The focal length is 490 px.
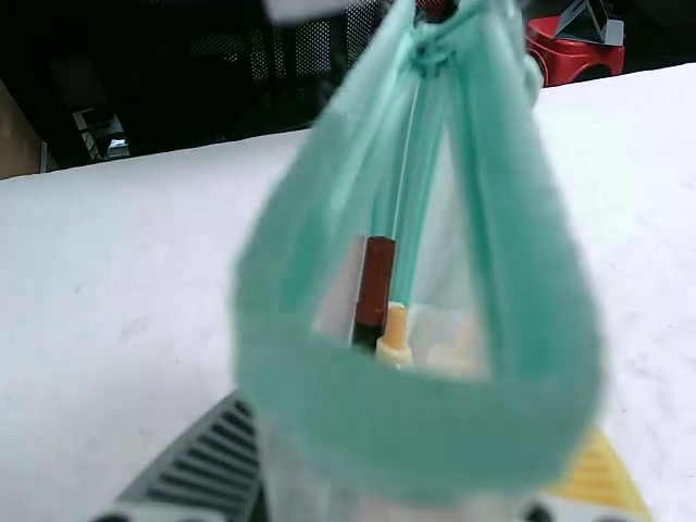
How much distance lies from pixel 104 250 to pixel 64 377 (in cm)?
11.0

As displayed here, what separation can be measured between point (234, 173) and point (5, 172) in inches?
33.70

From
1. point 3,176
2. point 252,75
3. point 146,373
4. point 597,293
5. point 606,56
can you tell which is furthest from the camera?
point 606,56

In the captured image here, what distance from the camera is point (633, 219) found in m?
0.385

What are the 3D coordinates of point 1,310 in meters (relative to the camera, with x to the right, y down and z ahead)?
(-0.230, 0.032, 0.326)

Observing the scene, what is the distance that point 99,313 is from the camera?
1.057 feet

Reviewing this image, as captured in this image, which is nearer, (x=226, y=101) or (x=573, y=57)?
(x=226, y=101)

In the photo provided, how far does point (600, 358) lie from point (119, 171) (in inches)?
16.08

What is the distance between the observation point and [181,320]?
31.7 cm

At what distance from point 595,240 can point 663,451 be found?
0.539 ft

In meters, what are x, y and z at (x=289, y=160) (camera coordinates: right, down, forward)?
(-0.054, -0.094, 0.452)

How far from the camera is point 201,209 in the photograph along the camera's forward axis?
0.400 meters

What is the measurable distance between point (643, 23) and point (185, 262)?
5.251ft

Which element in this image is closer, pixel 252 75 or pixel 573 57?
pixel 252 75

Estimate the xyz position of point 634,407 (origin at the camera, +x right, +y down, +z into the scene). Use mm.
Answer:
(155, 79, 268)

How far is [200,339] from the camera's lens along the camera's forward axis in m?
0.306

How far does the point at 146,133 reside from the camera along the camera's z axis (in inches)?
25.27

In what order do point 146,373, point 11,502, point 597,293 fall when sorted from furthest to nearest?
point 597,293
point 146,373
point 11,502

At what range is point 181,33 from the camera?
20.59 inches

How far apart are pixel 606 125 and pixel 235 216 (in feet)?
1.225

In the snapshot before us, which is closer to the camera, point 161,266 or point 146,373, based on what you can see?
point 146,373

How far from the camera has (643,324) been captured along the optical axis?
310 mm

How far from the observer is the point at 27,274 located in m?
0.349
